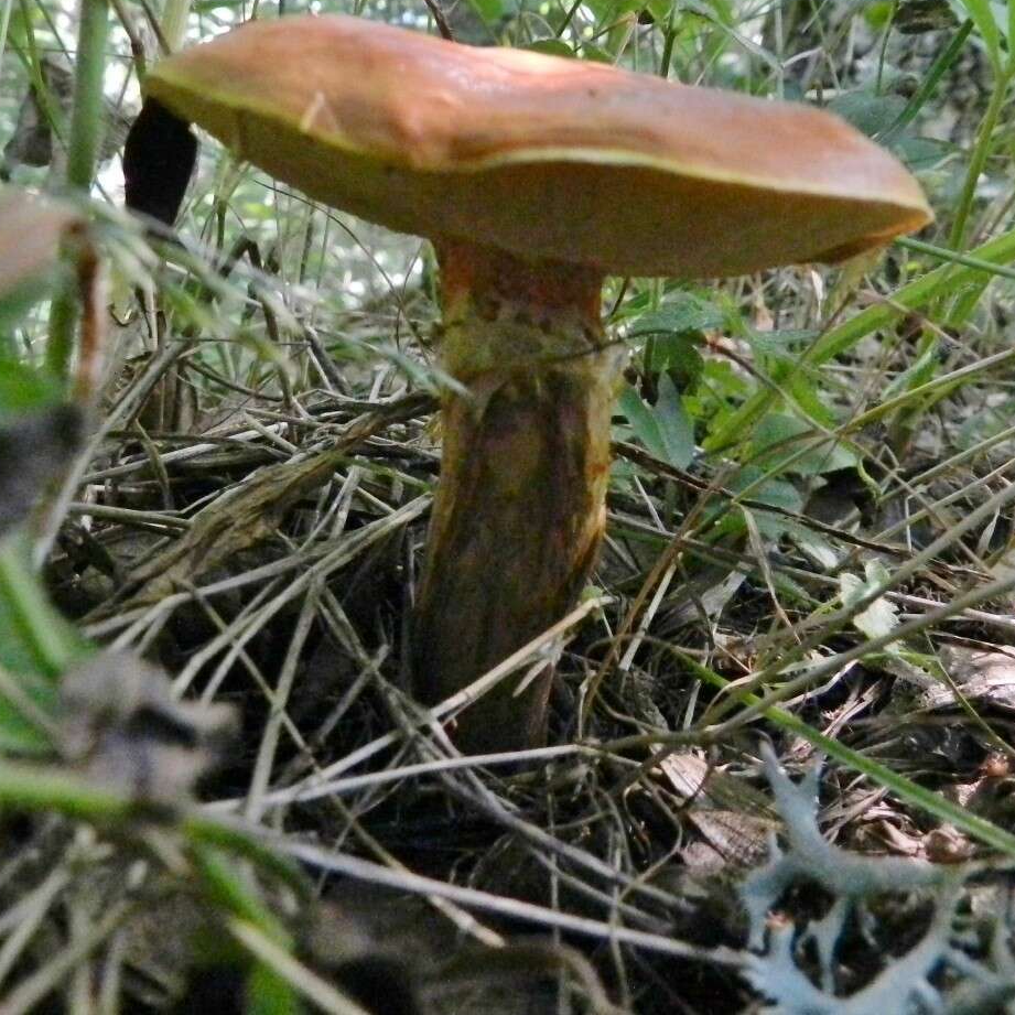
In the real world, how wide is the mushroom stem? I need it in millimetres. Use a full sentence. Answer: The true width of the mushroom stem is 20mm.
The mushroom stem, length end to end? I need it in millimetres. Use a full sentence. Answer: From one end to the other, the mushroom stem is roughly 61mm.
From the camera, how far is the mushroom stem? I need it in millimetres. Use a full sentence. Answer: The distance from the camera to the mushroom stem is 163mm.
